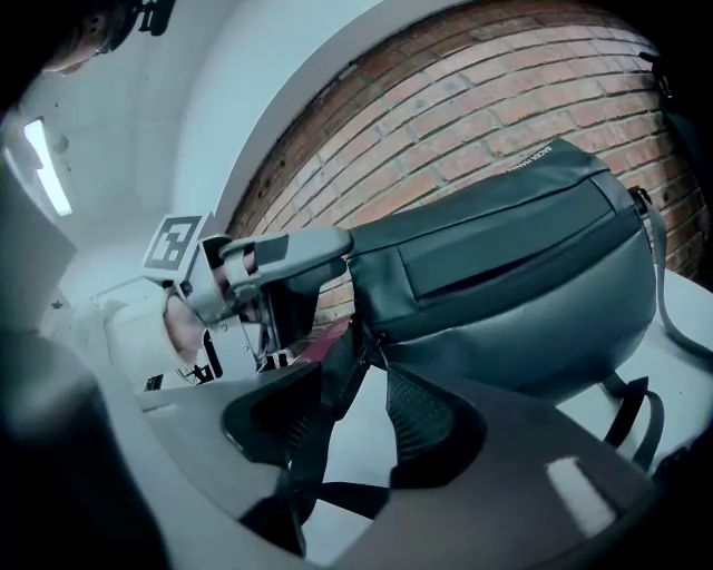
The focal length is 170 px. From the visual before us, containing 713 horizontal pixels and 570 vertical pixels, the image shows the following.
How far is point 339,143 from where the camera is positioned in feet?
1.272

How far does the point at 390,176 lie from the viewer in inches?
14.10

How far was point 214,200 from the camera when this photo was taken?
574 mm

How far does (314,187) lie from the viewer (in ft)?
1.563

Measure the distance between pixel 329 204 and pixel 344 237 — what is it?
39.1 centimetres

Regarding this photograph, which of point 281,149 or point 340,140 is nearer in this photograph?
point 340,140

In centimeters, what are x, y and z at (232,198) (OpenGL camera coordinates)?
(-54.4, 37.1, -60.0)

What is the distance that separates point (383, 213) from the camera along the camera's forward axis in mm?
399

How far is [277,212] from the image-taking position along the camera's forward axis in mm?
597

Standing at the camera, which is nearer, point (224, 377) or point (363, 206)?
point (224, 377)

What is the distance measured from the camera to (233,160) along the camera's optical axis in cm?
42.7

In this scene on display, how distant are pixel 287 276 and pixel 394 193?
35.1cm

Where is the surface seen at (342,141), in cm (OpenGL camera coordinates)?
(-3.5, 38.7, -38.2)

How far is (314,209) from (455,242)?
1.587 feet

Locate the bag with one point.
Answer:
(524, 278)

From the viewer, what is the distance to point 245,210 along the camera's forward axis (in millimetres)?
716

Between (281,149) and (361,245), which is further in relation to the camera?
(281,149)

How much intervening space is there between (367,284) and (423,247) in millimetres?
58

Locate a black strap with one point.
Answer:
(324, 400)
